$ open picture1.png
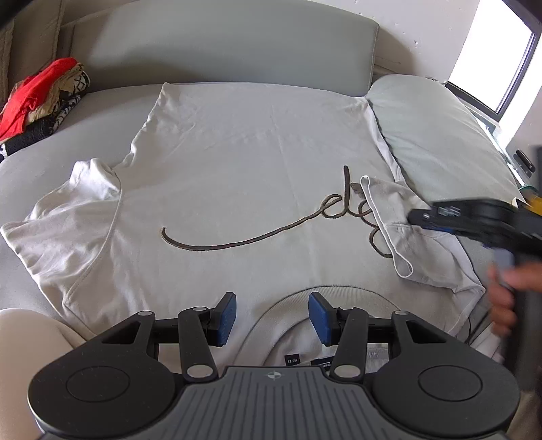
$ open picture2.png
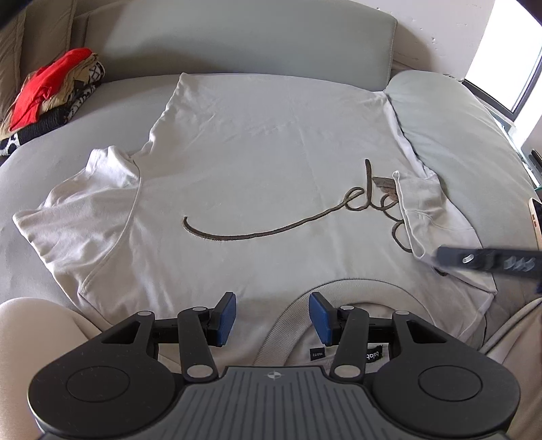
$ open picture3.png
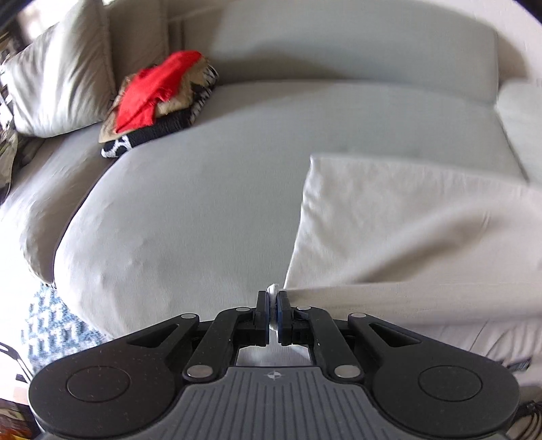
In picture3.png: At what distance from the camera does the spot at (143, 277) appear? Around 9.1 inches.
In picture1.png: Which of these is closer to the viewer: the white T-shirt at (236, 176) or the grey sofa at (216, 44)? the white T-shirt
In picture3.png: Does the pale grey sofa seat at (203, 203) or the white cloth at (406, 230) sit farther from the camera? The pale grey sofa seat.
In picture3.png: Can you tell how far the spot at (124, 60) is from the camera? About 20.4 inches.
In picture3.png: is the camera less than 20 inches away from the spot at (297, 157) Yes.
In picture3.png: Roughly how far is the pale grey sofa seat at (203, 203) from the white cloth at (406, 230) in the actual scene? roughly 8.8 inches
